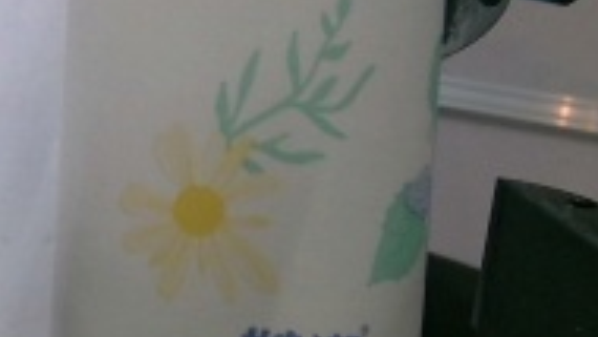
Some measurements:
Give the depth of the cup wall @ (234,222) relative to the camera. Roughly is fine. Say it as you would aloud. Answer: seven centimetres
Give the depth of the spot at pixel (530,42) relative to the camera. Roughly is fine. Say it as you would aloud. Answer: one hundred forty centimetres
Give the depth of the spot at pixel (284,329) relative to the camera. Roughly is fine. Say it as you would aloud. Answer: seven centimetres
